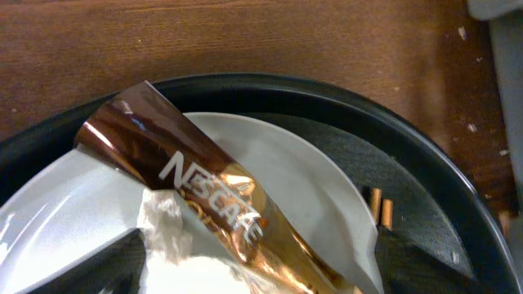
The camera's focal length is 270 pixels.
Before grasping the round black tray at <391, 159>, should you move the gripper right?
1. No 2. Yes
-> 2. Yes
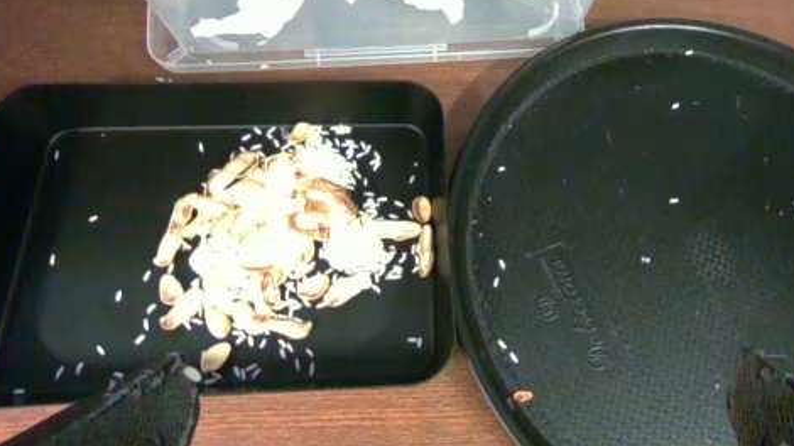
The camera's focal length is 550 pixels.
Before grasping the shallow black tray at <97, 151>, should you move the gripper right?
1. No 2. Yes
-> 1. No
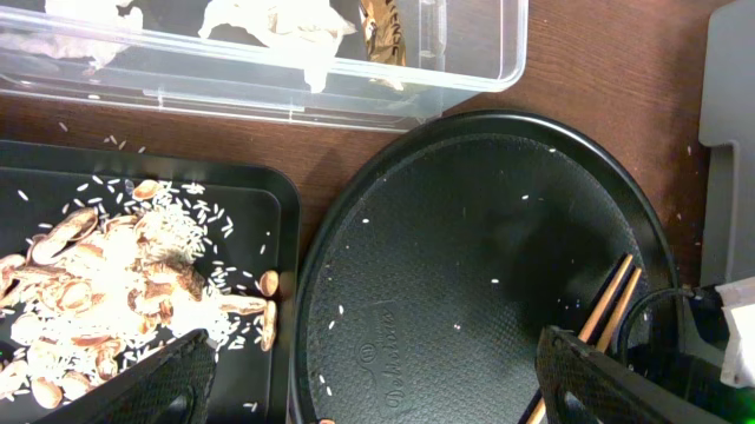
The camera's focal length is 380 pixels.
Before grasping the shallow black tray at <43, 170>, should you move the gripper right?
1. Yes 2. No
-> 2. No
